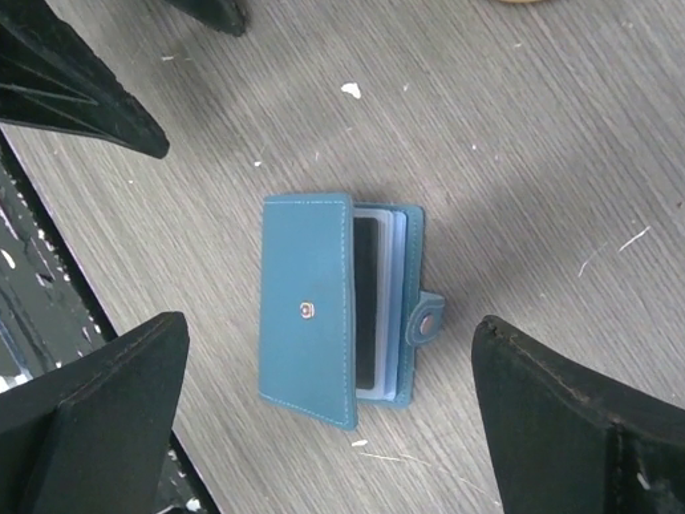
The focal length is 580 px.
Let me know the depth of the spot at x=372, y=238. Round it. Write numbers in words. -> Twenty-eight centimetres
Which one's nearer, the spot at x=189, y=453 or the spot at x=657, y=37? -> The spot at x=657, y=37
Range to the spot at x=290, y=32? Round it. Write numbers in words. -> Thirty centimetres
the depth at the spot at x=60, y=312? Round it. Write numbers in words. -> Thirty-four centimetres
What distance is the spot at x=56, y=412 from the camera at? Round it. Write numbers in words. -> Eight centimetres
